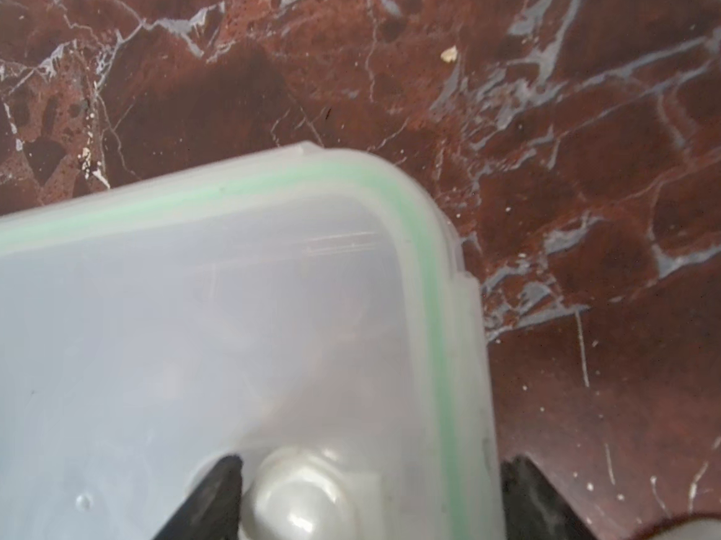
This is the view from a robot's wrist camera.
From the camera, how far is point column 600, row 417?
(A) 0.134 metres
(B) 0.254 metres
A
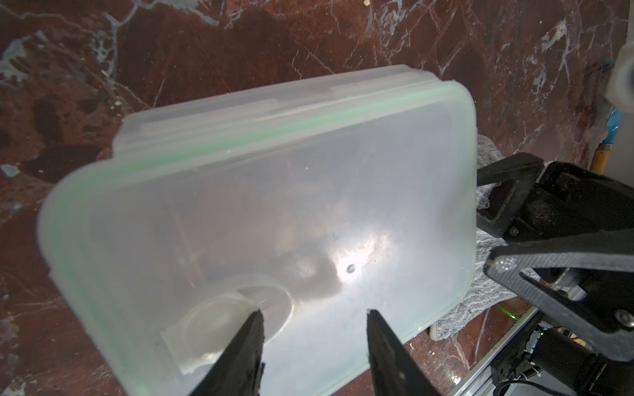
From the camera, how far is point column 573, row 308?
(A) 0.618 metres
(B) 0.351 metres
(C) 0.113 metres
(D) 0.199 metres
C
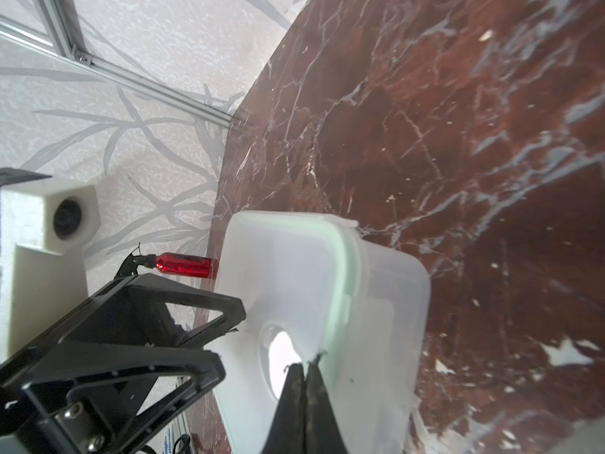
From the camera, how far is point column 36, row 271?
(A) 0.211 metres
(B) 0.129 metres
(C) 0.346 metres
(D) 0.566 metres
B
